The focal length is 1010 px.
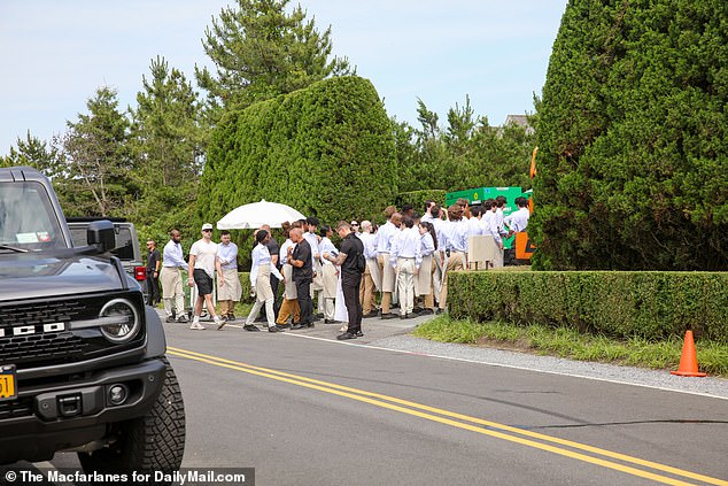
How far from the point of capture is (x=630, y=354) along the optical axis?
1306 centimetres

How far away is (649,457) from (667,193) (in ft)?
24.9

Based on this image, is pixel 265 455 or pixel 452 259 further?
pixel 452 259

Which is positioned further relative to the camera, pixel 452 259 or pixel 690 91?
pixel 452 259

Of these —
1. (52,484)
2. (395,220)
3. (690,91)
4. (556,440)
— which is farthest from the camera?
(395,220)

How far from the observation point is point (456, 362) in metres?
13.8

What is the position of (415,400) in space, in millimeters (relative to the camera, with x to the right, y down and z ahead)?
(505, 1556, 10000)

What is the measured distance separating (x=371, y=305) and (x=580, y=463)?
15.4 m

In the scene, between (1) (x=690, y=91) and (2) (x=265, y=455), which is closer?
(2) (x=265, y=455)

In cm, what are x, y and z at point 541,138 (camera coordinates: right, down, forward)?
(291, -171, 1658)

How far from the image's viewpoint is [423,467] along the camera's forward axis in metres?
6.85

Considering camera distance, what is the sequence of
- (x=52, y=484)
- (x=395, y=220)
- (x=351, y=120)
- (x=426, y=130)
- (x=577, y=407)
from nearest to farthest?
(x=52, y=484)
(x=577, y=407)
(x=395, y=220)
(x=351, y=120)
(x=426, y=130)

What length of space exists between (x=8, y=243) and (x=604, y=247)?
11.2 m

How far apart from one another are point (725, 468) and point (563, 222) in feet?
31.6

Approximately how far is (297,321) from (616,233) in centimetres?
842

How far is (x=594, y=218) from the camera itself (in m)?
15.5

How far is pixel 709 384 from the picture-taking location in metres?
11.2

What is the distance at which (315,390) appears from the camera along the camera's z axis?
1080 cm

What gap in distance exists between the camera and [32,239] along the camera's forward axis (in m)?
6.39

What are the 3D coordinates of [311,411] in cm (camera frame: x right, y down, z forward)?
(-48, 155, 927)

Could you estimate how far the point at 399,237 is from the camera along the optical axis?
2044 cm

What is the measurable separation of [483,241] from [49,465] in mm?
14254

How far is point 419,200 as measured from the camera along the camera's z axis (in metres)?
36.0
